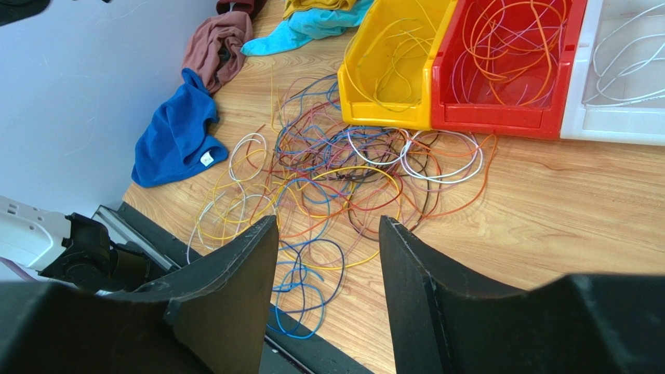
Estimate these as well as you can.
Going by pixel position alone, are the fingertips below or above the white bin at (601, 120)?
below
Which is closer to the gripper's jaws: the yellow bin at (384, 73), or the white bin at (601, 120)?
white bin
